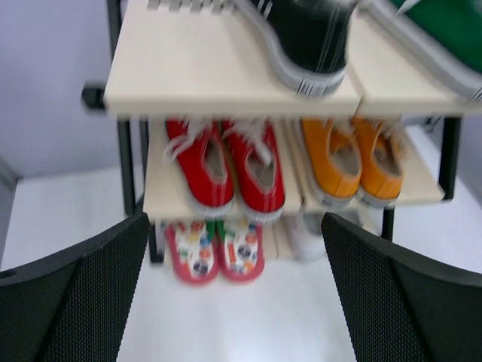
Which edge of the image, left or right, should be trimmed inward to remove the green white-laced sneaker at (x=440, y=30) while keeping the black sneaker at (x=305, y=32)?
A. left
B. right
B.
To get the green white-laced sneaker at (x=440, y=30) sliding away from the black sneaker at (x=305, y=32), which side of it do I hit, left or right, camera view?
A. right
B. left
B.
